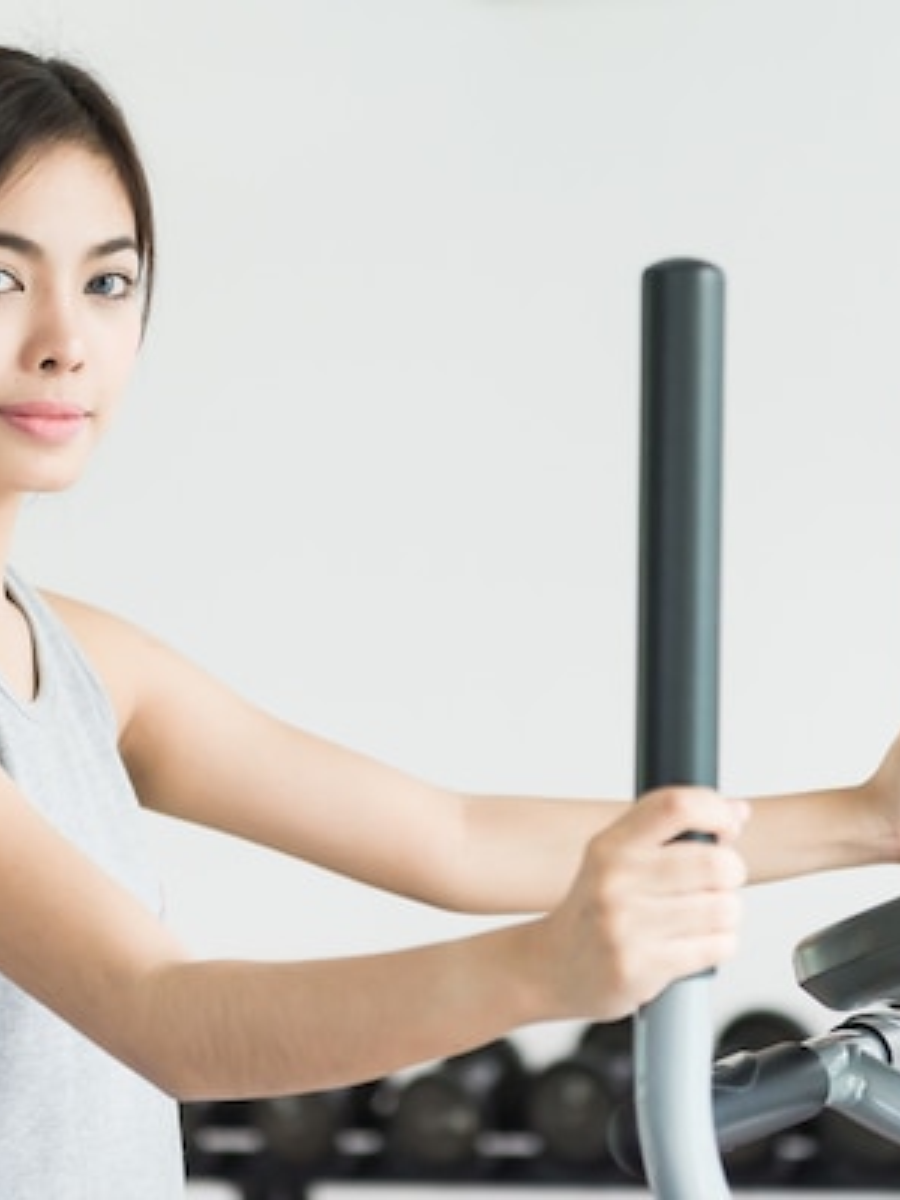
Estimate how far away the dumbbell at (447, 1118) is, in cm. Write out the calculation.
Opposite edges: (383, 1118), (523, 1118)
Real size ≈ 22.4 cm
Size in the image = 523 − 383 = 140 px
Focal length ≈ 2310 px
Depth = focal length × real size ÷ size in the image = 2310 × 22.4 ÷ 140 = 369.6 cm
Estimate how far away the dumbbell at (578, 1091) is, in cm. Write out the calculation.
Opposite edges: (598, 1023), (594, 1182)
Real size ≈ 25.3 cm
Size in the image = √((598 − 594)² + (1182 − 1023)²) = 159 px
Depth = focal length × real size ÷ size in the image = 2310 × 25.3 ÷ 159 = 367.6 cm
